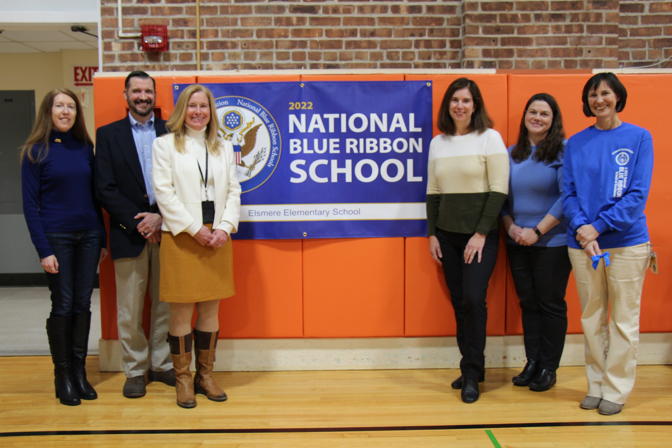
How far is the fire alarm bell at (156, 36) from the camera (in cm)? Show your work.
Edges: (140, 38), (167, 38)
True span: about 20.9 cm
Span in pixels = 167 - 140 = 27 px
Focal length: about 470 px
Depth = focal length * true span / span in pixels = 470 * 20.9 / 27 = 363.8 cm
